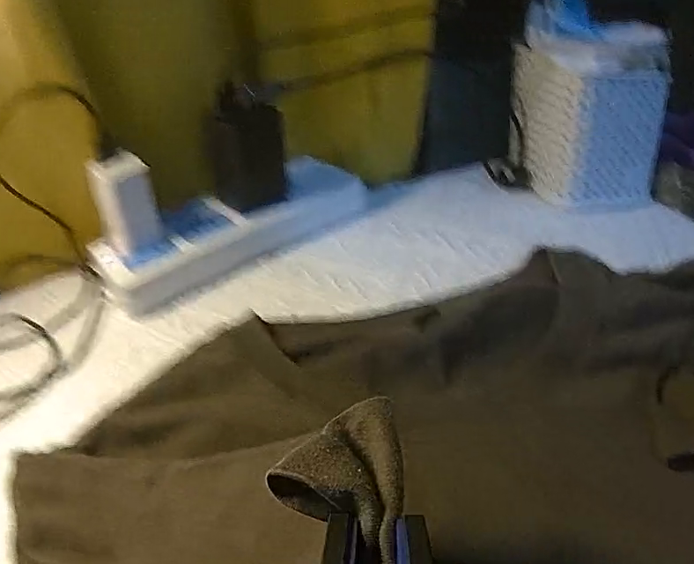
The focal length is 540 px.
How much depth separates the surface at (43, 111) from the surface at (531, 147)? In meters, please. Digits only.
0.119
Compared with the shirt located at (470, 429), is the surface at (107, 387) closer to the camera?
No.
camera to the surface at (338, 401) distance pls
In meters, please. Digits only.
0.240
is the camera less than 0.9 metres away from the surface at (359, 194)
Yes.
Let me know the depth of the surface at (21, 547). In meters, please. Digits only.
0.172
